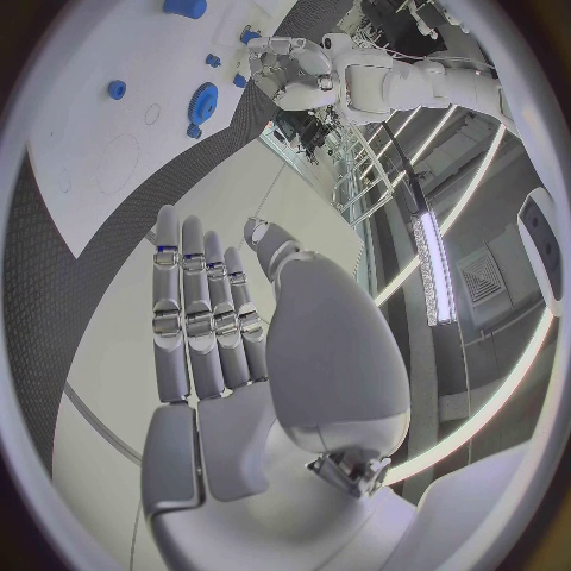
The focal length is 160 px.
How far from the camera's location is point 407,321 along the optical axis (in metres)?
2.034

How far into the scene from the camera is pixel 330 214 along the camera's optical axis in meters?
1.387

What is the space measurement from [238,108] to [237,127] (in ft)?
0.295

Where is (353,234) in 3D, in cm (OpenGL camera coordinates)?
(70.7, 39.5, -141.6)

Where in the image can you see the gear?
(204, 98)

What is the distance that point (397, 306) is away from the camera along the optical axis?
7.251 feet

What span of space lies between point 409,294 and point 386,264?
0.601m

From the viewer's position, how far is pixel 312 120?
1504 mm

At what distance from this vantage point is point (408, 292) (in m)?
2.133

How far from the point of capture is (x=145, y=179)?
17.7cm

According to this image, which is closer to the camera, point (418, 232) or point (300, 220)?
point (418, 232)

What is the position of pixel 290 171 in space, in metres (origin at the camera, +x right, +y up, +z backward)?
(0.097, 0.828, -1.309)

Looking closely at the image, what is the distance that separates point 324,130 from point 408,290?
2318 millimetres

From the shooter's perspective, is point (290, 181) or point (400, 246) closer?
point (290, 181)

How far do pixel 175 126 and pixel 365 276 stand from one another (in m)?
2.796

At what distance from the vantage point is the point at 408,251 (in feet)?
7.018

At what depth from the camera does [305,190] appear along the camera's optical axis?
134.1 cm

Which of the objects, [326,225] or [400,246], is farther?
[400,246]
